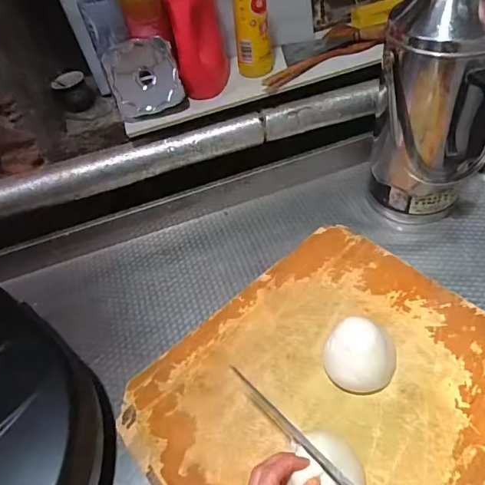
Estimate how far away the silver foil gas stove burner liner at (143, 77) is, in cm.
64.5
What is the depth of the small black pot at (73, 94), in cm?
69.9
